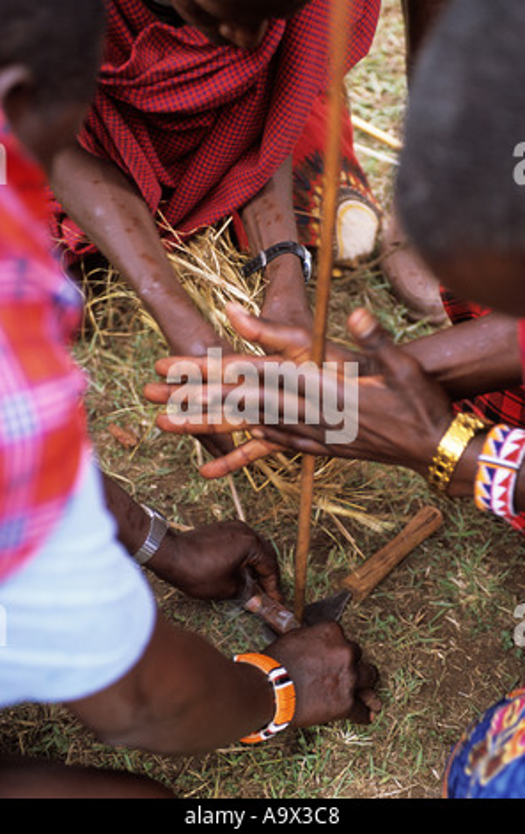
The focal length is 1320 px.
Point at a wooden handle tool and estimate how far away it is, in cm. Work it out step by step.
Pixel: (392, 554)
Edges: (350, 591), (438, 510)
Apparent size = sqrt((438 - 350)^2 + (591 - 510)^2) = 120 px
Physical size ≈ 11.7 cm
Depth = focal length * physical size / apparent size = 1320 * 11.7 / 120 = 128.7 cm
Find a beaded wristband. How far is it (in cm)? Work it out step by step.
Pixel: (279, 694)
Edges: (266, 655), (274, 735)
Apparent size = sqrt((274 - 266)^2 + (735 - 655)^2) = 80 px
Physical size ≈ 6.7 cm
Depth = focal length * physical size / apparent size = 1320 * 6.7 / 80 = 110.5 cm
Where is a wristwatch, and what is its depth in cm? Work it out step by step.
Pixel: (279, 252)
Edges: (243, 267), (311, 256)
Apparent size = sqrt((311 - 243)^2 + (267 - 256)^2) = 69 px
Physical size ≈ 6.8 cm
Depth = focal length * physical size / apparent size = 1320 * 6.8 / 69 = 130.1 cm
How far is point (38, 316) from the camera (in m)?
0.810
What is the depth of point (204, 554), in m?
1.216
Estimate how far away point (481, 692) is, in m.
1.200
